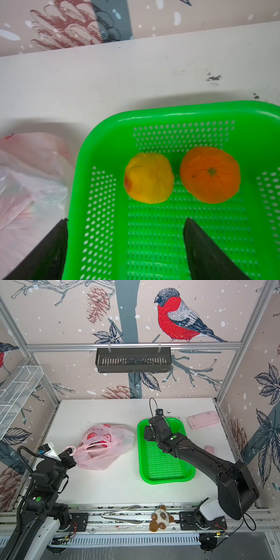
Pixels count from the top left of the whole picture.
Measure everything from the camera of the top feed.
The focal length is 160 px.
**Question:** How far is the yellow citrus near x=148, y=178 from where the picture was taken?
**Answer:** approximately 0.198 m

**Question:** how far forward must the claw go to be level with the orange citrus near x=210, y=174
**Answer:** approximately 0.086 m

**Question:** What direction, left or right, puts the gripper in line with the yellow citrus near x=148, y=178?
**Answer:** right

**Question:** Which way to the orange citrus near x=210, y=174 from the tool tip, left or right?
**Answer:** right

